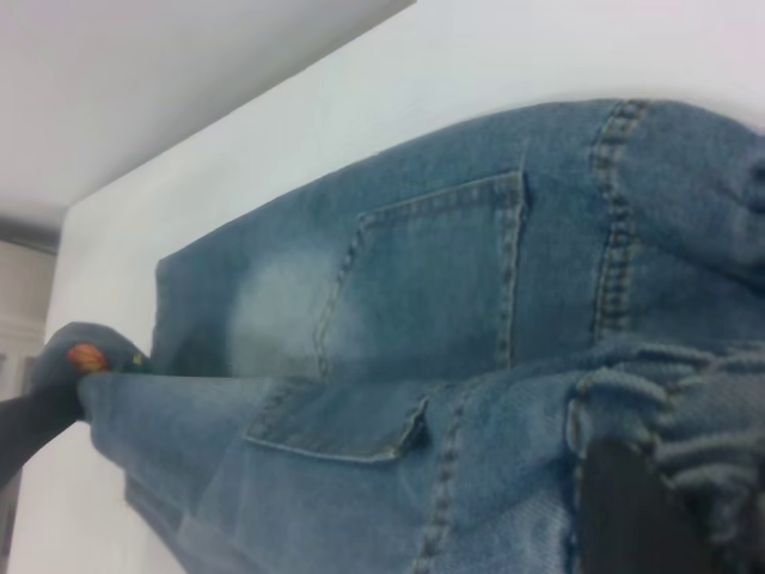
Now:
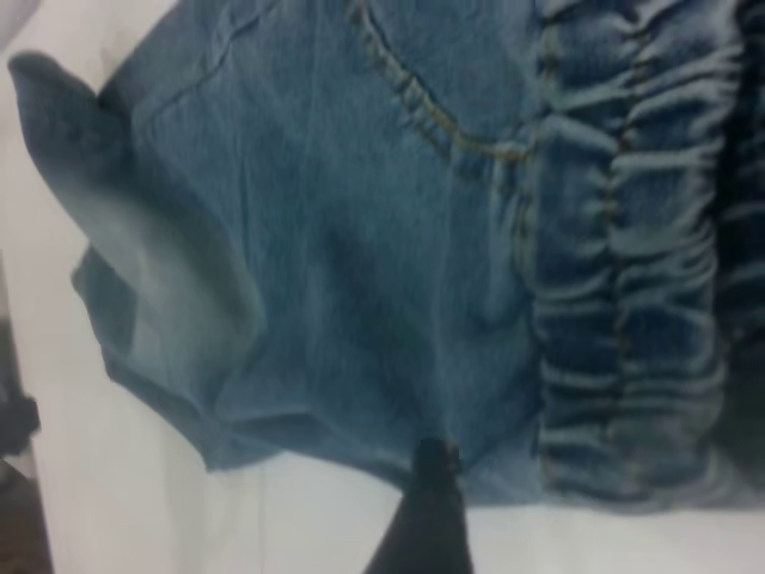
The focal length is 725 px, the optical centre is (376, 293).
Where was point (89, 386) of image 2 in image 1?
[97, 509]
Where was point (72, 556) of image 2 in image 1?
out of view
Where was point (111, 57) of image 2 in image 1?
[215, 214]
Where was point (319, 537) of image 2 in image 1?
out of view
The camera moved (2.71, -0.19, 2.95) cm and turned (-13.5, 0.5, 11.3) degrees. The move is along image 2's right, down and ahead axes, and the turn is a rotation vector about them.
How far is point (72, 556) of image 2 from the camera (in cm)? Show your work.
Match in image 1: out of view, so can't triangulate
Depth ≈ 77.2 cm
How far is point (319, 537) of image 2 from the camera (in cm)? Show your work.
Match in image 1: out of view, so can't triangulate
Depth ≈ 37.3 cm
